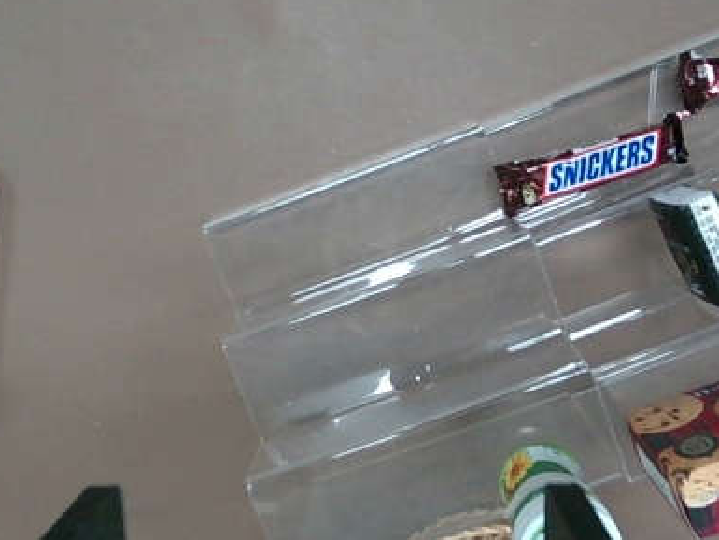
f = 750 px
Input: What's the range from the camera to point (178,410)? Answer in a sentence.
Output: From the lens, point (178,410) is about 619mm away.
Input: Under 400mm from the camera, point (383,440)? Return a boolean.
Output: false
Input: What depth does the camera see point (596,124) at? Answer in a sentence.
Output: The distance between the camera and point (596,124) comes out to 560mm.
